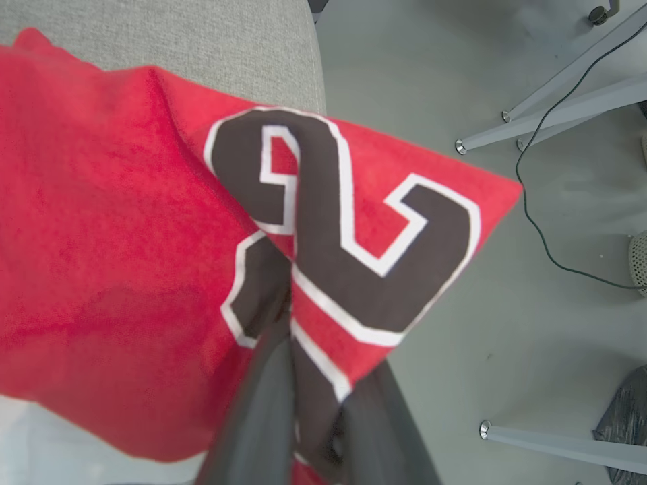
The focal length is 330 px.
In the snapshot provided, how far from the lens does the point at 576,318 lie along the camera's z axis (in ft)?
3.213

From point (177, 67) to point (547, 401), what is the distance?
110.0 cm

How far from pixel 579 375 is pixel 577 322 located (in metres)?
0.148

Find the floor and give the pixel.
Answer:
(468,322)

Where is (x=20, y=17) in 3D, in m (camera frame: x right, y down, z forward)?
(-0.146, -0.109, 0.143)

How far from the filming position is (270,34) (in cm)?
22.3

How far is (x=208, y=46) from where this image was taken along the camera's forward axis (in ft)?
0.637

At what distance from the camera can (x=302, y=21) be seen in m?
0.249

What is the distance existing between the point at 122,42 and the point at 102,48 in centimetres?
1.1

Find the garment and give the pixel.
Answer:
(77, 236)

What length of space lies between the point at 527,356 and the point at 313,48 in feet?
3.105

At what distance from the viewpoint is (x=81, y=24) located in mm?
157

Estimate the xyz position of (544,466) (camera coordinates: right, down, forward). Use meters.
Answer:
(0.589, 0.598, 0.887)

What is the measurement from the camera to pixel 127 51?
0.167 metres

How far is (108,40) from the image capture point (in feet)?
0.535

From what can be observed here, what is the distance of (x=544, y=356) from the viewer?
916 millimetres
